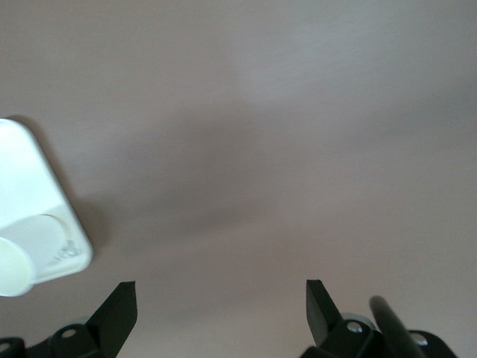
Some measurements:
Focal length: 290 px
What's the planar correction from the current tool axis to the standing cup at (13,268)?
Left 23.6cm, down 5.4cm
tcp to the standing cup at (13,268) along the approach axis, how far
14.6cm
